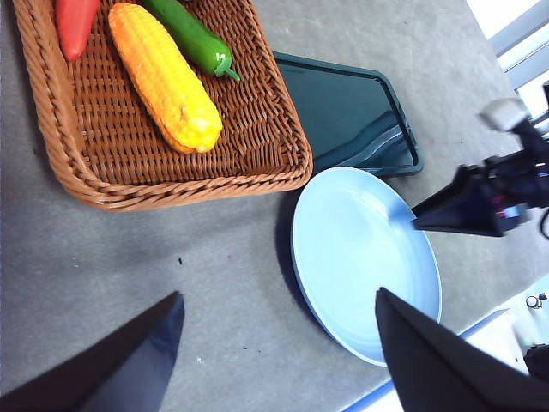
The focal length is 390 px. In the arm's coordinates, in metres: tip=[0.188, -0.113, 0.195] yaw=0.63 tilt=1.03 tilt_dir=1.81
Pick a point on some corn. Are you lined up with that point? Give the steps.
Corn: at (164, 78)
Going straight down, the gripper lands at: (136, 379)
Offset right in the image ≈ -0.034 m (as if seen from straight overhead; perspective puts the point's pixel right of the landing spot)
Offset up in the image ≈ 0.196 m
Image right, in the arm's axes = (cos(yaw), sin(yaw)) = (cos(0.63), sin(0.63)) = (0.808, 0.589)
Image up, in the arm's axes = (-sin(yaw), cos(yaw)) = (-0.589, 0.808)
Move = offset right * image right + offset up * image up = -0.034 * (0.808, 0.589) + 0.196 * (-0.589, 0.808) = (-0.143, 0.138) m
Goal = tip + move = (0.188, -0.113) + (-0.143, 0.138) = (0.045, 0.025) m
Length of the move = sqrt((-0.143)^2 + 0.138^2) = 0.199 m
Lined up (within 0.02 m)? 0.199 >= 0.02, so no
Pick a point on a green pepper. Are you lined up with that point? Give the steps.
Green pepper: at (192, 39)
Going straight down, the gripper lands at: (136, 379)
Offset right in the image ≈ -0.016 m (as if seen from straight overhead; perspective puts the point's pixel right of the landing spot)
Offset up in the image ≈ 0.269 m
Image right, in the arm's axes = (cos(yaw), sin(yaw)) = (cos(0.63), sin(0.63)) = (0.808, 0.589)
Image up, in the arm's axes = (-sin(yaw), cos(yaw)) = (-0.589, 0.808)
Move = offset right * image right + offset up * image up = -0.016 * (0.808, 0.589) + 0.269 * (-0.589, 0.808) = (-0.171, 0.208) m
Goal = tip + move = (0.188, -0.113) + (-0.171, 0.208) = (0.017, 0.095) m
Length of the move = sqrt((-0.171)^2 + 0.208^2) = 0.269 m
Lined up (within 0.02 m)? 0.269 >= 0.02, so no
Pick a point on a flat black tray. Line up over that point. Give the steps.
Flat black tray: at (352, 112)
Going straight down, the gripper lands at: (136, 379)
Offset right in the image ≈ 0.211 m
Offset up in the image ≈ 0.335 m
Image right, in the arm's axes = (cos(yaw), sin(yaw)) = (cos(0.63), sin(0.63)) = (0.808, 0.589)
Image up, in the arm's axes = (-sin(yaw), cos(yaw)) = (-0.589, 0.808)
Move = offset right * image right + offset up * image up = 0.211 * (0.808, 0.589) + 0.335 * (-0.589, 0.808) = (-0.027, 0.395) m
Goal = tip + move = (0.188, -0.113) + (-0.027, 0.395) = (0.161, 0.282) m
Length of the move = sqrt((-0.027)^2 + 0.395^2) = 0.396 m
Lined up already (within 0.02 m)? 0.396 >= 0.02, so no
